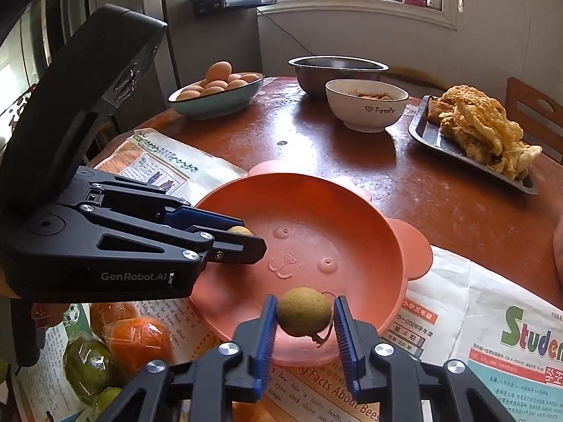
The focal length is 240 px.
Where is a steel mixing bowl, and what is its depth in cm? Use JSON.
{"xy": [315, 71], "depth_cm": 32.7}
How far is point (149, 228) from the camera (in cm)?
8.8
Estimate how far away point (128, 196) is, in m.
0.118
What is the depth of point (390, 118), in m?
0.266
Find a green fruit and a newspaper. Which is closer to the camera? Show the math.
Green fruit: at (304, 311), depth ≈ 10.4 cm
Newspaper: at (463, 311), depth ≈ 13.7 cm
Depths: 10.4 < 13.7
Answer: green fruit
